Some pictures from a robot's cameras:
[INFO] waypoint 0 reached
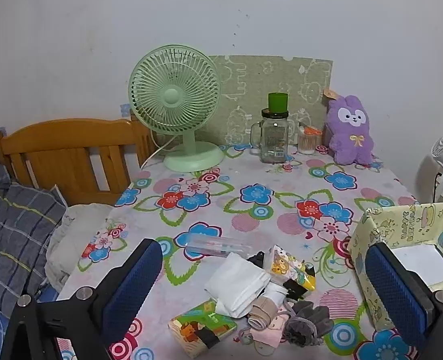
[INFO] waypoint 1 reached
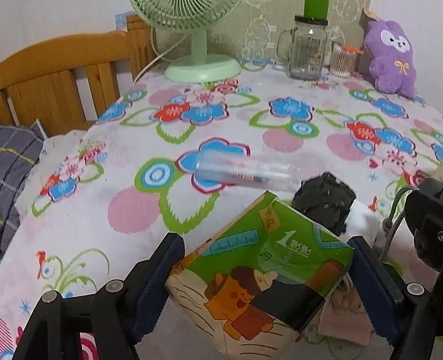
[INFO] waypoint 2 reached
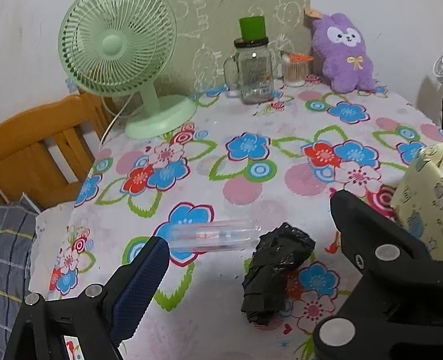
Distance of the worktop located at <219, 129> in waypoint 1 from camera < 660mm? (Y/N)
Y

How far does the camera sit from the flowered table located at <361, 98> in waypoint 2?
461mm from the camera.

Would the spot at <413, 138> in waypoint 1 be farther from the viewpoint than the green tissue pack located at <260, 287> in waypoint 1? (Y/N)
Y

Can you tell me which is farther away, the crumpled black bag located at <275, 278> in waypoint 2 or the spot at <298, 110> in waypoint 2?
The spot at <298, 110> in waypoint 2 is more distant.

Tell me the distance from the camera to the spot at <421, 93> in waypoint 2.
About 643mm from the camera.

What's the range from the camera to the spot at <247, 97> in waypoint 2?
It's about 504mm away.

